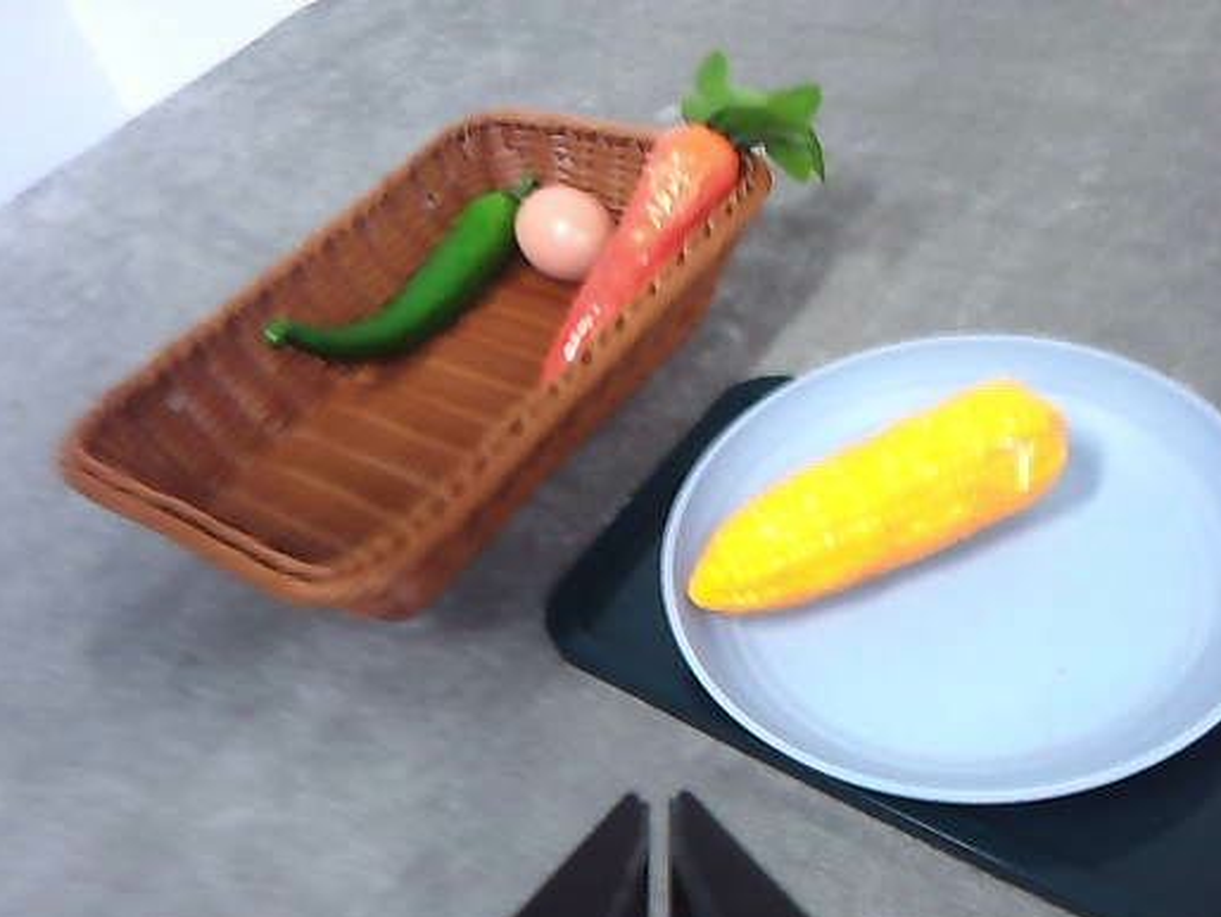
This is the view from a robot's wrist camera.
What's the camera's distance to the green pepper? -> 20.2 inches
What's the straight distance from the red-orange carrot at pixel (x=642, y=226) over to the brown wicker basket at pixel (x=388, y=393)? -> 5.8 inches
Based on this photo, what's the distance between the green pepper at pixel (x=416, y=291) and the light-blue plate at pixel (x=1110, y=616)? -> 13.5 inches
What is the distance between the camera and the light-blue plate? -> 13.8 inches
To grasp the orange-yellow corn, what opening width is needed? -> 1.7 inches
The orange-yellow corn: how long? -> 5.4 inches
